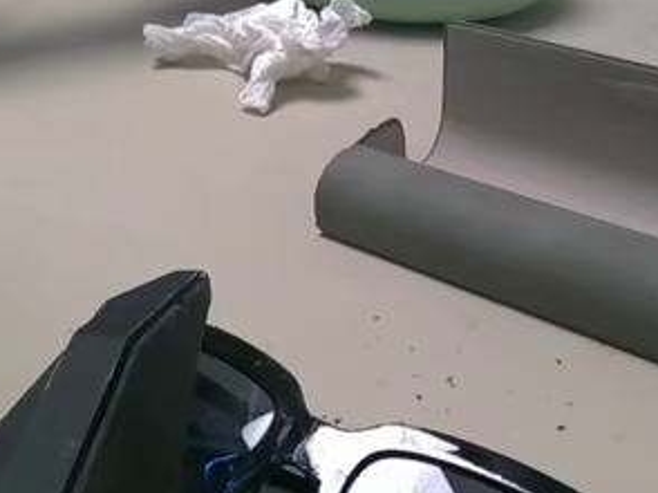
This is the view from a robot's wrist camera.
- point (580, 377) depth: 0.232 m
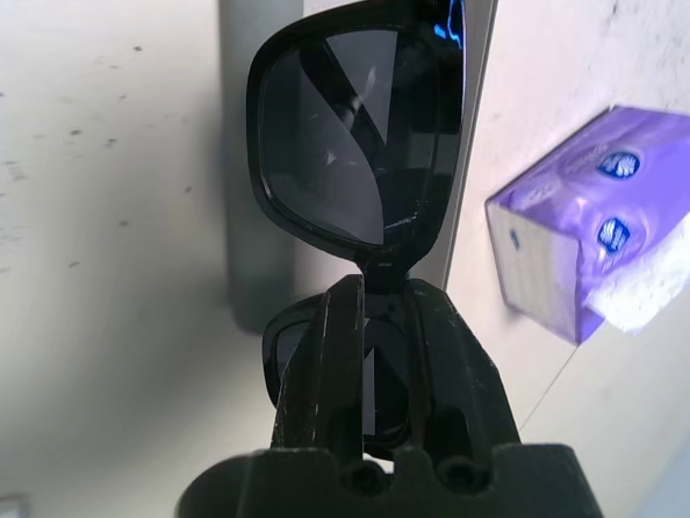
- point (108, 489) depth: 0.212 m
